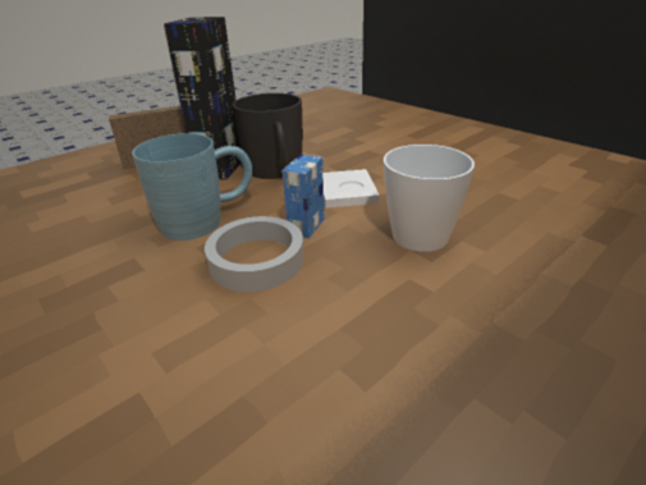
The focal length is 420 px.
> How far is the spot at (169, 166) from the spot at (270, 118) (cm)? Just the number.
17
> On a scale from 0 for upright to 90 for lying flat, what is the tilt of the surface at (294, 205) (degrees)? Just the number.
0
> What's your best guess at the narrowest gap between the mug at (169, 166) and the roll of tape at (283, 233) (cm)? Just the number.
3
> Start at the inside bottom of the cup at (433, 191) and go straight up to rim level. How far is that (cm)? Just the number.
9
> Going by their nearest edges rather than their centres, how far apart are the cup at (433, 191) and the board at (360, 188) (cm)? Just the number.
5
